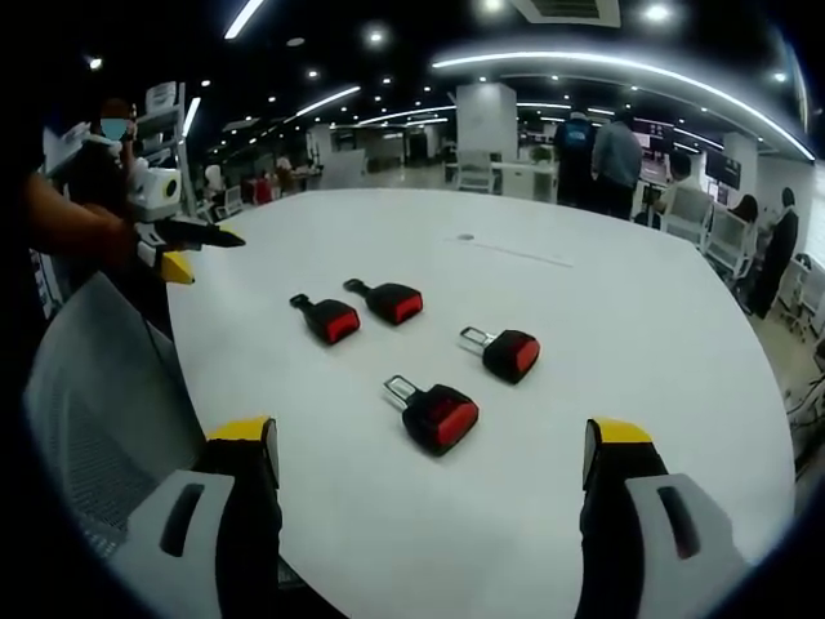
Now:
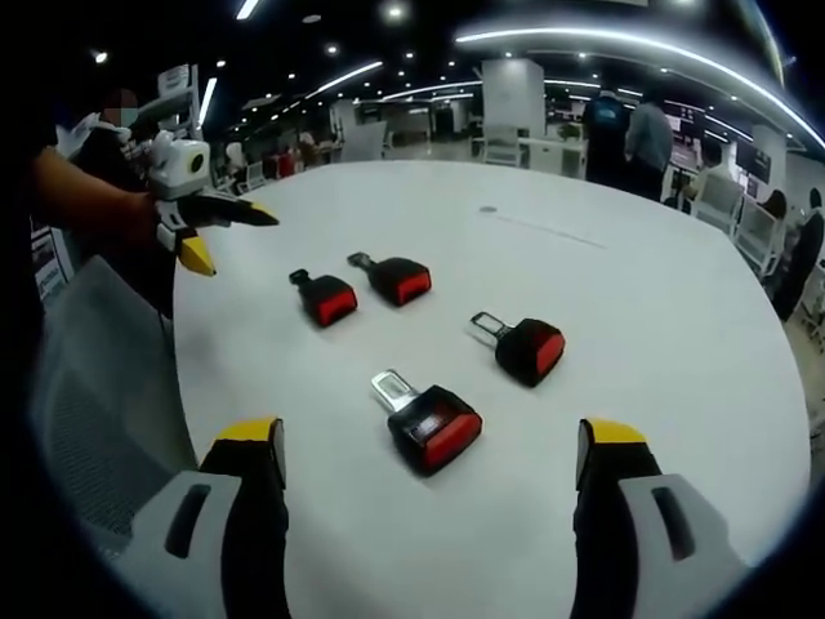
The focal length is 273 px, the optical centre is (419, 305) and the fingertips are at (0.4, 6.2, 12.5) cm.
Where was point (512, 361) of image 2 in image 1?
[497, 364]
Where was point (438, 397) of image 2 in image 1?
[442, 392]
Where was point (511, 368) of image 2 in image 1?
[496, 370]
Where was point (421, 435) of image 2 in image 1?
[434, 421]
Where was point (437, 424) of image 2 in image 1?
[445, 412]
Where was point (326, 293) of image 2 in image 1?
[331, 315]
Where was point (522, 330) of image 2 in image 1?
[503, 339]
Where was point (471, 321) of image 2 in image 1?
[460, 335]
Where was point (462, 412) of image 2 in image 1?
[463, 402]
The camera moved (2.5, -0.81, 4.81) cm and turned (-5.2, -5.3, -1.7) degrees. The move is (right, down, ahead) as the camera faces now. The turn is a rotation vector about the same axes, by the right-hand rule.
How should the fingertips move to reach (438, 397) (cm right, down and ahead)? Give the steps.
Match in image 1: (442, 392)
Lens distortion: small
Without the rotation = (442, 392) rotated by (5.2, 5.3, 1.7) degrees = (465, 367)
Shift in y = 367 - 397 = -30 px
Pixels from centre = 367 - 305 = 62 px
Depth = (focal length * move down - pixels from centre * move ahead) / shift = (273 * (-0.81) - 62 * 4.81) / (-30) = (-221.13 - 298.22) / (-30) = -519.35 / (-30) = 17.3 cm
Right of the camera ≈ 1.3 cm
Down from the camera ≈ 6.1 cm
Offset = (right, down, depth) - fingertips = (1.3, 6.1, 17.3) - (0.4, 6.2, 12.5) = (0.9, -0.1, 4.8) cm
Would closing now pinch that exact spot? no
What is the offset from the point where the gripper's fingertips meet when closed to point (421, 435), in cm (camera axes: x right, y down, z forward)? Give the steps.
Match in image 1: (434, 421)
Lens distortion: small
Without the rotation = (434, 421) rotated by (5.2, 5.3, 1.7) degrees = (456, 394)
Shift in y = 394 - 435 = -41 px
Pixels from centre = 394 - 305 = 89 px
Depth = (focal length * move down - pixels from centre * move ahead) / shift = (273 * (-0.81) - 89 * 4.81) / (-41) = (-221.13 - 428.09) / (-41) = -649.22 / (-41) = 15.8 cm
Right of the camera ≈ 0.1 cm
Down from the camera ≈ 8.2 cm
Offset = (right, down, depth) - fingertips = (0.1, 8.2, 15.8) - (0.4, 6.2, 12.5) = (-0.3, 2.0, 3.3) cm
Would closing now pinch that exact spot? no
